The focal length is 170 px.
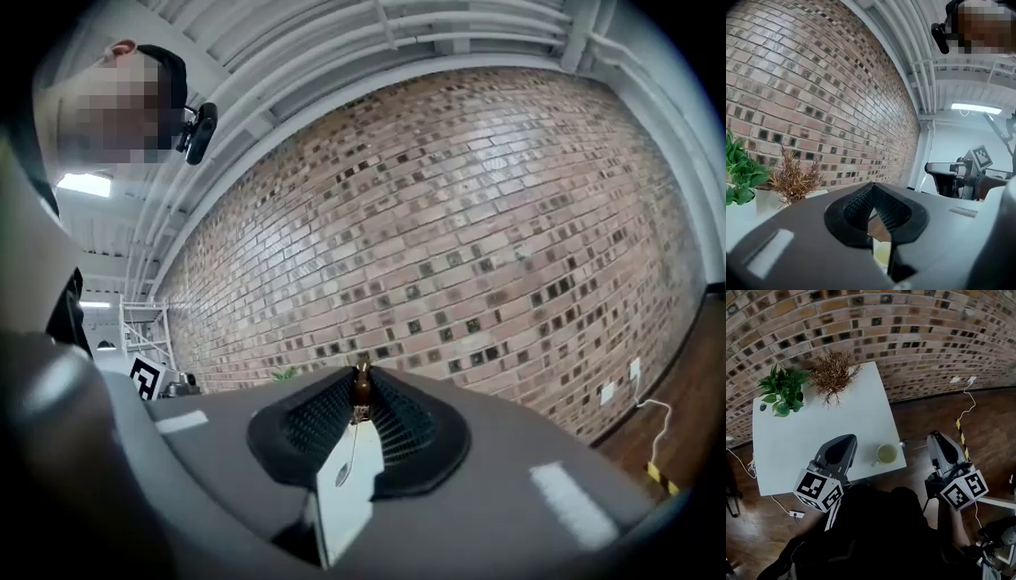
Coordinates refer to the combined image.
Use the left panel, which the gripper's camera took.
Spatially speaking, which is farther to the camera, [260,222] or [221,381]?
[221,381]

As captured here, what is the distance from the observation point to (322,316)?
699 millimetres

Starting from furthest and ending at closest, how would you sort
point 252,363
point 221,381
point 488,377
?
point 221,381
point 252,363
point 488,377

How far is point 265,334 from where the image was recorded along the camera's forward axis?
79.9 centimetres

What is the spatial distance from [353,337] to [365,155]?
0.81 m

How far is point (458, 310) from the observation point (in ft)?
1.77

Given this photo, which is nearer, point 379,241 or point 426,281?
point 426,281

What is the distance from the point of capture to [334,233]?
0.70 m

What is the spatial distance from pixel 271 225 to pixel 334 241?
0.42 meters

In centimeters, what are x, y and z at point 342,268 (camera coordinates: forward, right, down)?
(68.2, -8.7, -6.6)

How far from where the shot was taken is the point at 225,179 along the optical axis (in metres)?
1.07

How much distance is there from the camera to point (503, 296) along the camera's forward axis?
0.49 meters

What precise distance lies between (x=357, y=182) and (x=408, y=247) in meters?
0.37

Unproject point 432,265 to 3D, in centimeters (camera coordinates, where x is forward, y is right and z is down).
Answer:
(57.6, 23.8, -7.0)

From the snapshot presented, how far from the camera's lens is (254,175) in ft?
3.08

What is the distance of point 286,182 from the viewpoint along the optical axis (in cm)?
82.6

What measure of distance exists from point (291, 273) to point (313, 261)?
0.13 metres

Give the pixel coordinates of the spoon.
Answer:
(342, 475)
